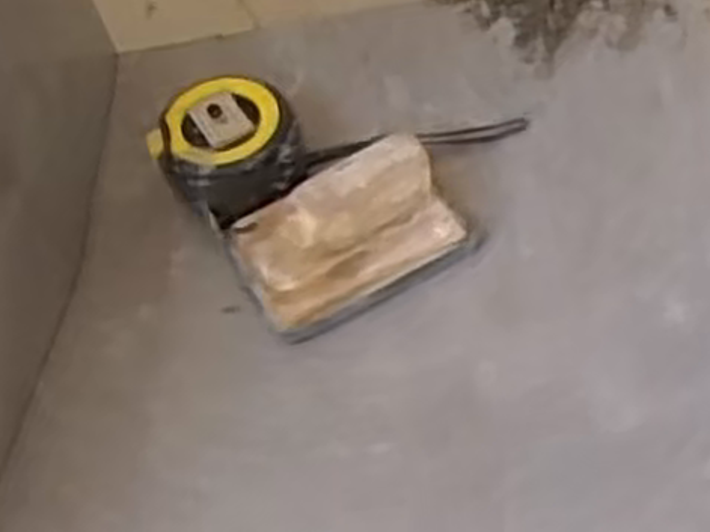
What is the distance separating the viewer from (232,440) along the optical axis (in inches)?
20.70

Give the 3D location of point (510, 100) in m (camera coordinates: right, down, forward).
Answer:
(0.082, -0.088, 0.623)

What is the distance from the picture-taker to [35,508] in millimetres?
514

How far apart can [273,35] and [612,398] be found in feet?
0.926

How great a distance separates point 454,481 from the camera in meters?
0.497

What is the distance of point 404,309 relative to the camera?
0.553 metres

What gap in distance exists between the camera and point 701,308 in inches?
20.89

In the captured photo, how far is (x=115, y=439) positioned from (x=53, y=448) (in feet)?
0.088

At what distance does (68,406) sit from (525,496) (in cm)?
20.6

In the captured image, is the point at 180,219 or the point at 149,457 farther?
the point at 180,219

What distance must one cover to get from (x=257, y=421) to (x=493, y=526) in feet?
0.382

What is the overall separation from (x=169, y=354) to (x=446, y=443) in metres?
0.137

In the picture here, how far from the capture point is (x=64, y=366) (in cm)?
55.1

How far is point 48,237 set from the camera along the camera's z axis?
1.836 feet

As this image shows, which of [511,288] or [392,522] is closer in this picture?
[392,522]

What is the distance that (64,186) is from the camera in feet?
1.901

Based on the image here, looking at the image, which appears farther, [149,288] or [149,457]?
[149,288]

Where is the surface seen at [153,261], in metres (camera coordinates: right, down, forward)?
(-0.098, -0.002, 0.585)

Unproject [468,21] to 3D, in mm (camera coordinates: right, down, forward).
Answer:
(63, -135, 655)

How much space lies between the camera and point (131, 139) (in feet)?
2.057

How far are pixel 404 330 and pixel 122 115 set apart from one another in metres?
0.203
